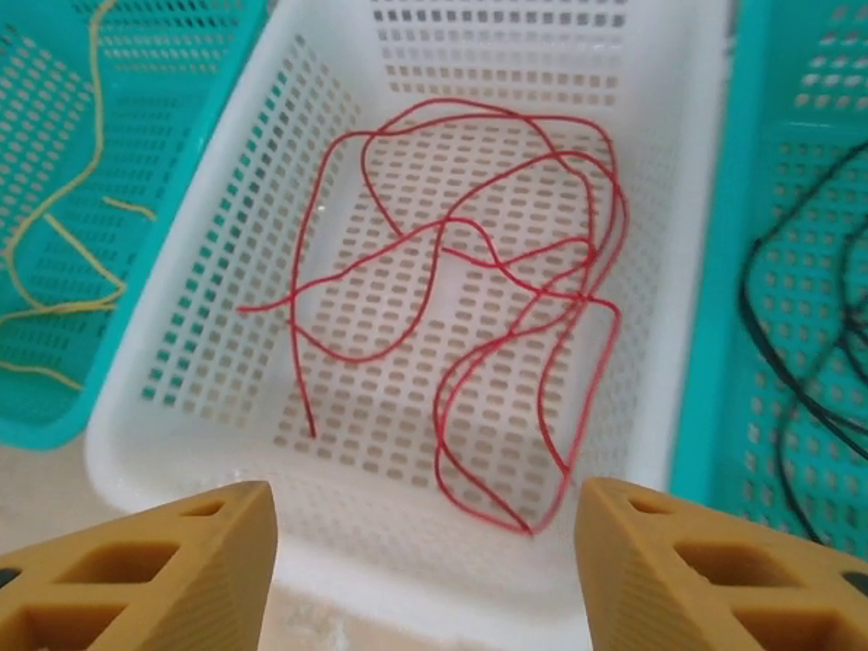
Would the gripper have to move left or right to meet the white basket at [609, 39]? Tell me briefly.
From what I can see, right.

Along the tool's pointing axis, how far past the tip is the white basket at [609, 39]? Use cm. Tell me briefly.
Looks like 31.5 cm.

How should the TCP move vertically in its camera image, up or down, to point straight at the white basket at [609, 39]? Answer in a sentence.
It's up.

